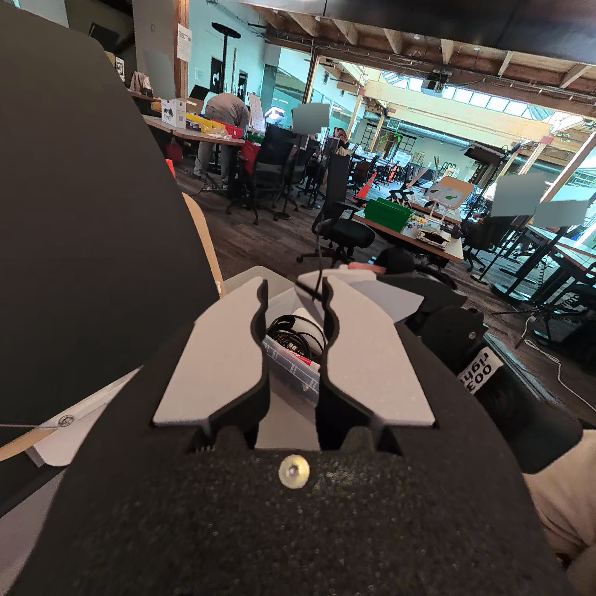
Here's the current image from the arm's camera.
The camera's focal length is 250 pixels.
Tell me the distance from the viewpoint to the point at 92,100.
0.321m

How far into the scene is the point at 540,103, counting from the camera?
4.862m

I want to know how far the point at 231,269 is from the camera.
2.092m

Can you estimate how far the point at 196,334 is from the point at 92,100?
0.421m

How much distance separates the camera from the point at 196,334?
0.088m

Depth estimate for the point at 129,533, please.
0.041m

Which is at a greater distance from the camera, the point at 85,123 or the point at 458,563?
The point at 85,123

